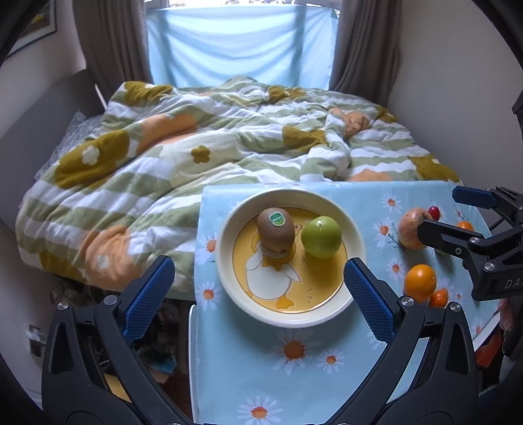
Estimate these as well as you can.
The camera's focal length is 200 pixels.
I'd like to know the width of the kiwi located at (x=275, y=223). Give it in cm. Approximately 4.6 cm.
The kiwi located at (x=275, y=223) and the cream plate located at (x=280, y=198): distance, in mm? Approximately 61 mm.
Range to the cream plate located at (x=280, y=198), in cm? Approximately 30.9 cm.
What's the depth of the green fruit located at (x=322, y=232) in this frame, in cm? Approximately 23.6 cm.
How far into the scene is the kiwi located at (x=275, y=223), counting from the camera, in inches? Approximately 10.2 in.
